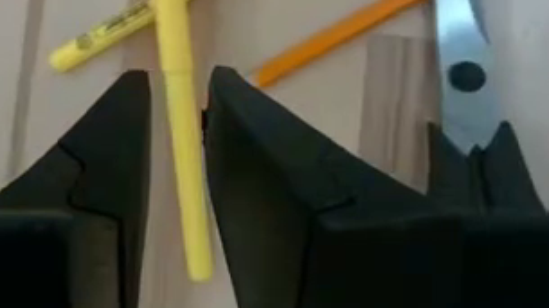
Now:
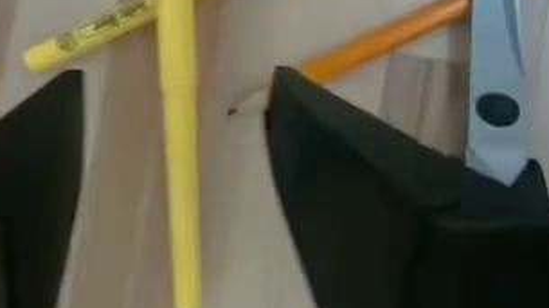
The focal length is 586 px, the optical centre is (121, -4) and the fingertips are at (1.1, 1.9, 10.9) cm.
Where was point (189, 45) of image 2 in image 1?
[185, 40]
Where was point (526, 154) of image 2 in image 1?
[498, 116]
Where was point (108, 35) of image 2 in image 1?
[120, 34]
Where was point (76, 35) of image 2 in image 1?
[92, 35]
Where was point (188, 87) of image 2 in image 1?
[183, 71]
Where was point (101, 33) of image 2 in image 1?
[113, 32]
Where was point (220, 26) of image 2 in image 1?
[215, 20]
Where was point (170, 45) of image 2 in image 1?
[167, 41]
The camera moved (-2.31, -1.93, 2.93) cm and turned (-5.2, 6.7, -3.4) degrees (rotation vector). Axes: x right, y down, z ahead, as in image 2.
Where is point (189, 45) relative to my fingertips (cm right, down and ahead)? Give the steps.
Same point in image 1: (185, 40)
Lens distortion: small
With the camera's turn undone = (185, 40) rotated by (5.2, -6.7, 3.4) degrees = (115, -12)
Parallax in x = 115 - 189 = -74 px
Pixels from centre = 115 - 121 = -6 px
Depth = (focal length * move right - pixels from centre * move ahead) / parallax = (586 * (-2.31) - (-6) * 2.93) / (-74) = (-1353.66 - (-17.58)) / (-74) = -1336.08 / (-74) = 18.1 cm
Right of the camera = (x - centre x) * depth / focal length = (189 - 121) * 18.1 / 586 = 2.1 cm
Down from the camera = (y - centre y) * depth / focal length = (45 - (-4)) * 18.1 / 586 = 1.5 cm
Offset = (right, down, depth) - fingertips = (2.1, 1.5, 18.1) - (1.1, 1.9, 10.9) = (1.0, -0.4, 7.2) cm
If I closed now, would that point be between the fingertips? no
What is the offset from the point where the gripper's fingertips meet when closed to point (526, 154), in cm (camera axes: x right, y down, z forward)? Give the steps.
Same point in image 1: (498, 116)
Lens distortion: small
With the camera's turn undone = (498, 116) rotated by (5.2, -6.7, 3.4) degrees = (397, 74)
Parallax in x = 397 - 526 = -129 px
Pixels from centre = 397 - 121 = 276 px
Depth = (focal length * move right - pixels from centre * move ahead) / parallax = (586 * (-2.31) - 276 * 2.93) / (-129) = (-1353.66 - 808.68) / (-129) = -2162.34 / (-129) = 16.8 cm
Right of the camera ~ 11.8 cm
Down from the camera ~ 4.6 cm
Offset = (right, down, depth) - fingertips = (11.8, 4.6, 16.8) - (1.1, 1.9, 10.9) = (10.7, 2.7, 5.9) cm
If I closed now, would that point be between the fingertips? no
